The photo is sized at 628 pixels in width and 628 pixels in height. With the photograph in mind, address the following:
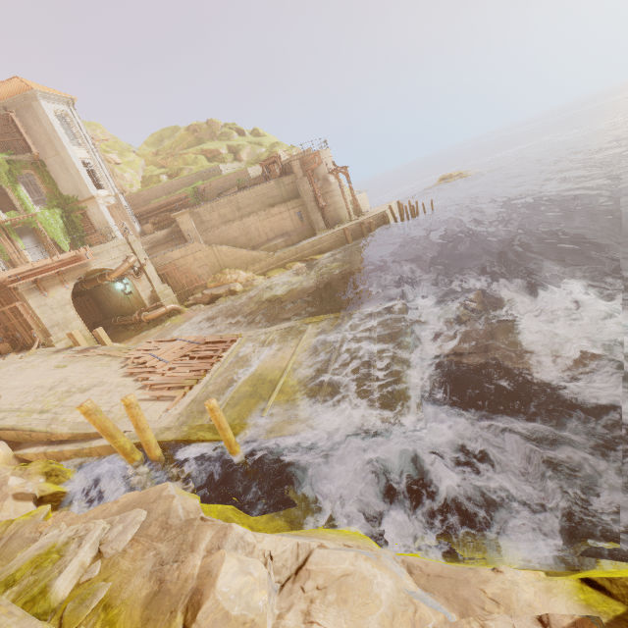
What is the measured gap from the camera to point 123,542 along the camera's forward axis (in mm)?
4590

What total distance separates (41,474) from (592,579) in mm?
12716

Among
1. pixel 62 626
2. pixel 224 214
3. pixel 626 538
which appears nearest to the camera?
pixel 62 626

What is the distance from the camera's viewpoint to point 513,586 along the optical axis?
330 cm

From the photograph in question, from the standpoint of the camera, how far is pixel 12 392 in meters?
13.7

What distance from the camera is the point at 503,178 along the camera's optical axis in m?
38.7

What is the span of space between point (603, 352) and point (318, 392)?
22.8 ft

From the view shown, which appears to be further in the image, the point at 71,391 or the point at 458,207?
the point at 458,207

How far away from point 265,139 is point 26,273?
35445 mm

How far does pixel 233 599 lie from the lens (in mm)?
3242

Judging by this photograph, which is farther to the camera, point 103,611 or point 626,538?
point 626,538

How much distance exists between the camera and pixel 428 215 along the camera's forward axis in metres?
33.3

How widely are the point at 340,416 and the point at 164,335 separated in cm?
1749

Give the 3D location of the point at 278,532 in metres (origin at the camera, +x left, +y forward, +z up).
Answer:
(0.62, 5.46, -3.80)

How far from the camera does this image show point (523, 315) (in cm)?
966

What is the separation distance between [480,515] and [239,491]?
17.7 feet

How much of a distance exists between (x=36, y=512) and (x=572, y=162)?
46.0 meters

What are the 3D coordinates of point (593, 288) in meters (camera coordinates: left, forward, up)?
(-9.37, 10.54, 0.84)

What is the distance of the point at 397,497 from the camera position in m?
6.28

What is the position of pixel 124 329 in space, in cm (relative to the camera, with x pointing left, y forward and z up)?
(1525, 2522, -122)

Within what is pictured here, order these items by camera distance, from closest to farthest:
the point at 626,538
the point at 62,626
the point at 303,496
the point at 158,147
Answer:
the point at 62,626 → the point at 626,538 → the point at 303,496 → the point at 158,147

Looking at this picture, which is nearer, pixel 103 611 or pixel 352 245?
pixel 103 611

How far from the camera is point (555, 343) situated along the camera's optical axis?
8000 millimetres
